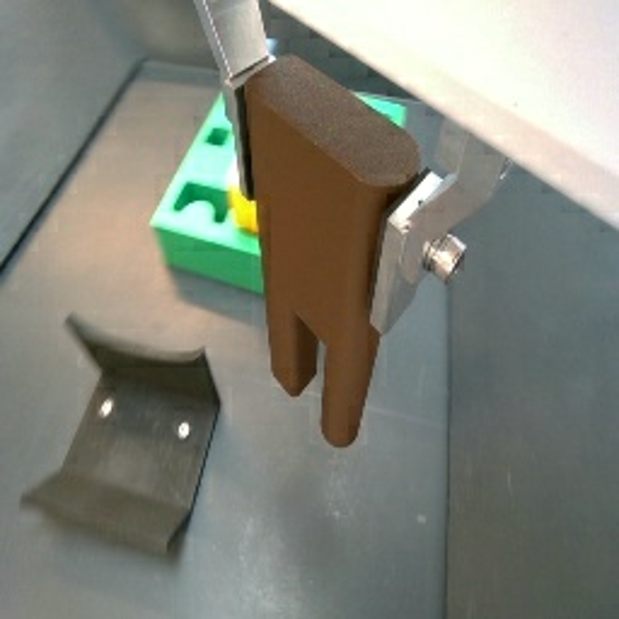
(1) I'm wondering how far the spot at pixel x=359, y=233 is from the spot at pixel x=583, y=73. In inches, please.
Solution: 2.5 in
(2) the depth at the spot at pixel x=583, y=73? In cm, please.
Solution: 5.7 cm
